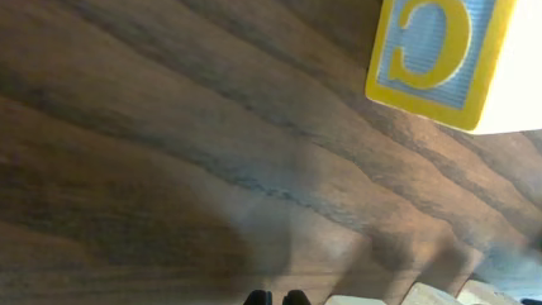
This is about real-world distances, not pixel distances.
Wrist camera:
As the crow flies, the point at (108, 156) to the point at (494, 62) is 2.7 in.
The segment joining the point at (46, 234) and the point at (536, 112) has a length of 3.8 in.
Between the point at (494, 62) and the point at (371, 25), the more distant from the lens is the point at (371, 25).
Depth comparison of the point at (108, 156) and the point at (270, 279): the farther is the point at (270, 279).
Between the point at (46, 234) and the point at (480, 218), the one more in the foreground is the point at (46, 234).
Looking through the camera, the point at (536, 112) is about 3.3 in away.
